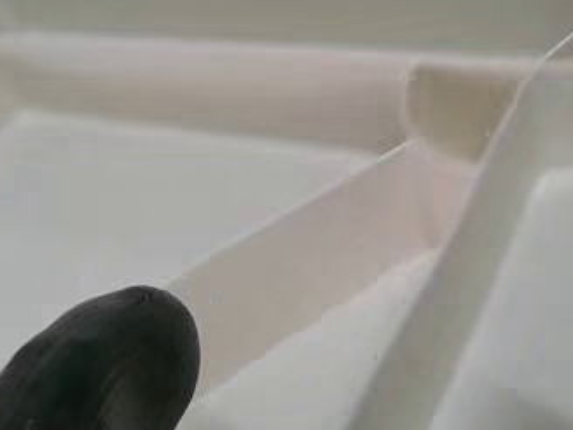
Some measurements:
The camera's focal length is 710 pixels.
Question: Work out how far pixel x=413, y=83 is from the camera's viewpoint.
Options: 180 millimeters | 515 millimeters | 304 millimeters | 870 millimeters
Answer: 180 millimeters

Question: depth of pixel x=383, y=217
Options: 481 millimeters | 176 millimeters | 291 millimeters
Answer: 176 millimeters

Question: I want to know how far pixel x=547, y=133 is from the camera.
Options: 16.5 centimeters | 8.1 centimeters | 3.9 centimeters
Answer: 16.5 centimeters

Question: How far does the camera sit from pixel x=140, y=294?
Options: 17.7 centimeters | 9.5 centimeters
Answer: 9.5 centimeters

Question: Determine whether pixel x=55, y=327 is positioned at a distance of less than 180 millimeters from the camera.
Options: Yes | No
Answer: Yes

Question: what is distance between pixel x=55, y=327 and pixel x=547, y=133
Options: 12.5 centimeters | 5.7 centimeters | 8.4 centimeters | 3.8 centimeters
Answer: 12.5 centimeters

